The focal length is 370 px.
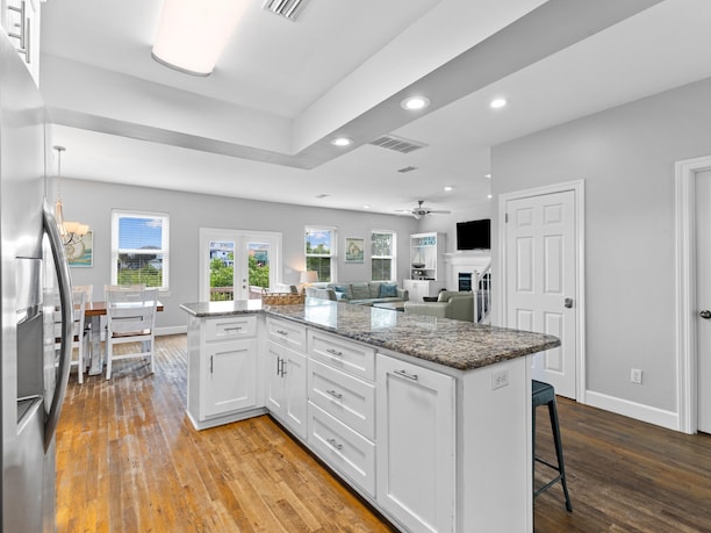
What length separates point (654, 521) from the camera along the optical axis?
71.9 inches

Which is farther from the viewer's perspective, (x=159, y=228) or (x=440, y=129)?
(x=159, y=228)

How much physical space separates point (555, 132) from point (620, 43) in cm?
127

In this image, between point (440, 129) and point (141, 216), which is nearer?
point (440, 129)

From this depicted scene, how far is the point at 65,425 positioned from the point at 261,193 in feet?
16.2

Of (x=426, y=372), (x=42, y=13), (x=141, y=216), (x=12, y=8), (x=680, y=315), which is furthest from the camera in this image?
(x=141, y=216)

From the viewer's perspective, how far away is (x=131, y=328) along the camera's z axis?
417 cm

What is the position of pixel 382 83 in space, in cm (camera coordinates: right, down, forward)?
(17, -117, 235)

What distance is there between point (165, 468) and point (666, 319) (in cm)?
382

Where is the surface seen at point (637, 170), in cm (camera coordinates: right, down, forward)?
(235, -81, 308)

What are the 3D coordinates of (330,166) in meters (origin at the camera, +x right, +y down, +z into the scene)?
(-0.35, -1.40, 5.13)

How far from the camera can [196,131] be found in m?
2.90

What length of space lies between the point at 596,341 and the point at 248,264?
6290 millimetres

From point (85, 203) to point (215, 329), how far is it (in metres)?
4.94

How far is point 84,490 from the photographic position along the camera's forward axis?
81.6 inches

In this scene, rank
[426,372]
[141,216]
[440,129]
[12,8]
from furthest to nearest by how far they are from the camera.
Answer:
[141,216] → [440,129] → [426,372] → [12,8]

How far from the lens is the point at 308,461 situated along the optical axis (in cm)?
238

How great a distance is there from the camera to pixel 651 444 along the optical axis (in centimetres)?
263

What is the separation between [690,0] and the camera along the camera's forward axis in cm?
197

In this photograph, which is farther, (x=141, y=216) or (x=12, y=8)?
(x=141, y=216)

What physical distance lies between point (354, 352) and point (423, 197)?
19.4ft

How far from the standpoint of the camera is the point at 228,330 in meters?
2.94

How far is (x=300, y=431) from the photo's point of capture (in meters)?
2.52
